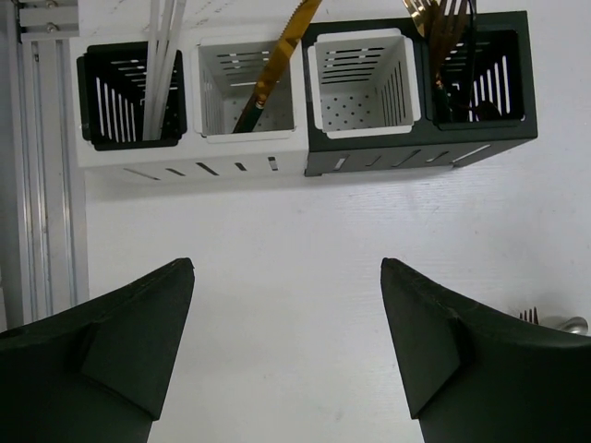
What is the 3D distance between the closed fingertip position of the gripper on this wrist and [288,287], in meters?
0.271

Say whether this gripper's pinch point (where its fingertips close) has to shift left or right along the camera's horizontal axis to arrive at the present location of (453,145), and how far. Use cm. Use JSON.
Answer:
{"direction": "right", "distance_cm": 13.4}

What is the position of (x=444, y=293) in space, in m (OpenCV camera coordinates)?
(0.041, 0.019, 0.101)

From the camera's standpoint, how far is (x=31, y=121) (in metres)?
0.438

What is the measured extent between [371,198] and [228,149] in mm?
193

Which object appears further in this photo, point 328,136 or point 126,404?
point 328,136

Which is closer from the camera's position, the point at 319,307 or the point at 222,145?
the point at 222,145

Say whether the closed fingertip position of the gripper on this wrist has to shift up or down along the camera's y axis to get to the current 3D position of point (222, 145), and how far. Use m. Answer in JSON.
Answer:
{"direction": "up", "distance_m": 0.081}

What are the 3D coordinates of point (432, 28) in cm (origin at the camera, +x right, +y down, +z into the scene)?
(10.5, -15.5, 27.9)

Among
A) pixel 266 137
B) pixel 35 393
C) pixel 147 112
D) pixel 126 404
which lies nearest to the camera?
pixel 35 393

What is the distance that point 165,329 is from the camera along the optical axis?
4.75 inches

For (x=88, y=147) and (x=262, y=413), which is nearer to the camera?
(x=88, y=147)

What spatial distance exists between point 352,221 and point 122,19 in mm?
358

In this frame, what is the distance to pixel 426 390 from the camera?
97 millimetres

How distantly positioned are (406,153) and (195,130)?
0.181 meters

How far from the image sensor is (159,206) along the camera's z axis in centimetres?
41.6

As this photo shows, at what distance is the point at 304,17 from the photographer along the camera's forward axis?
0.851ft

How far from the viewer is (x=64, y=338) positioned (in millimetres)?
71

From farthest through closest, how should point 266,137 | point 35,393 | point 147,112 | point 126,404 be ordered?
point 147,112 → point 266,137 → point 126,404 → point 35,393

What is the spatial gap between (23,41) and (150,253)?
0.306m

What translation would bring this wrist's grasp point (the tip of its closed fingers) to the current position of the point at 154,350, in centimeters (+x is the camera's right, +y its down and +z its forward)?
(-3.9, 2.2, -3.8)

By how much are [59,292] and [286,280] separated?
0.274 m

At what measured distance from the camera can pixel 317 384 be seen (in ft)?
1.357

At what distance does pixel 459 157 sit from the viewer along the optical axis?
1.175ft

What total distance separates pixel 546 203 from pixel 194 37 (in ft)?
1.365

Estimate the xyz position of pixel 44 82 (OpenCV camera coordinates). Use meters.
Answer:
(-0.310, -0.176, 0.437)

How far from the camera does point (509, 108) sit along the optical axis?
307 mm
